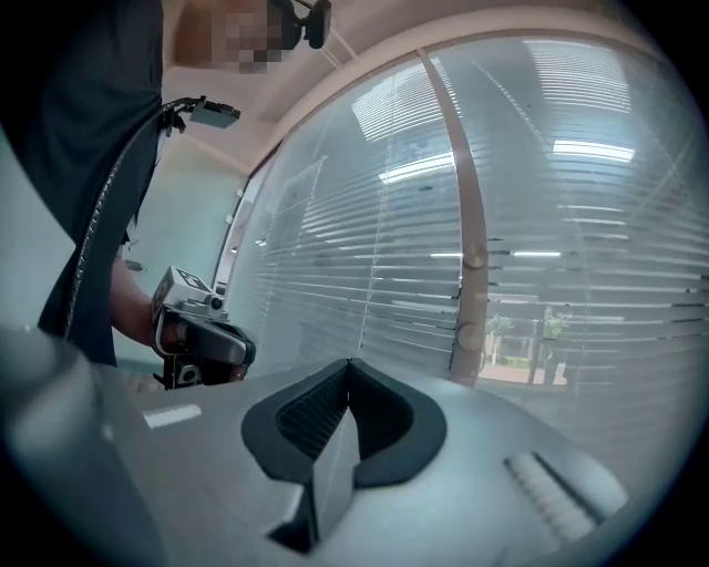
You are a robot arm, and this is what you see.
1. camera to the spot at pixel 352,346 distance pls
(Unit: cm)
Approximately 30.3 cm.
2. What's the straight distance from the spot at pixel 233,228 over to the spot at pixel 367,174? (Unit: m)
My estimate is 1.854 m.
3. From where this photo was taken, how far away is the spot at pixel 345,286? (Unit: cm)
I'd say 35.4 cm.
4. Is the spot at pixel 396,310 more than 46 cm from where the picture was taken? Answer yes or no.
No
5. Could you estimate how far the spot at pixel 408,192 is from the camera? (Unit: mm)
The camera is 312 mm from the spot at pixel 408,192.
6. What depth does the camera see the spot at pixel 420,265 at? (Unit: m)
Estimated at 0.262 m.
